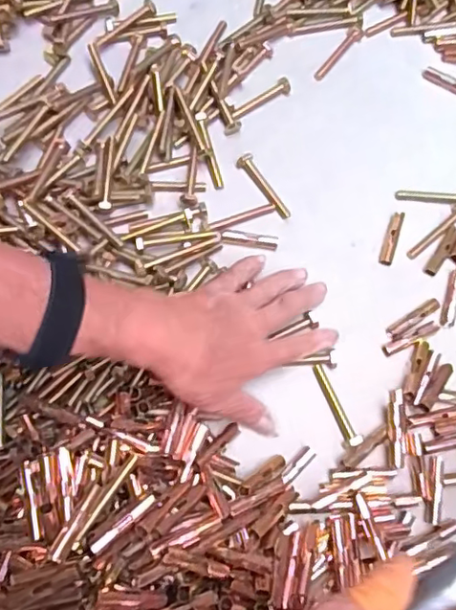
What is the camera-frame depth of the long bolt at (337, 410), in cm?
44.1
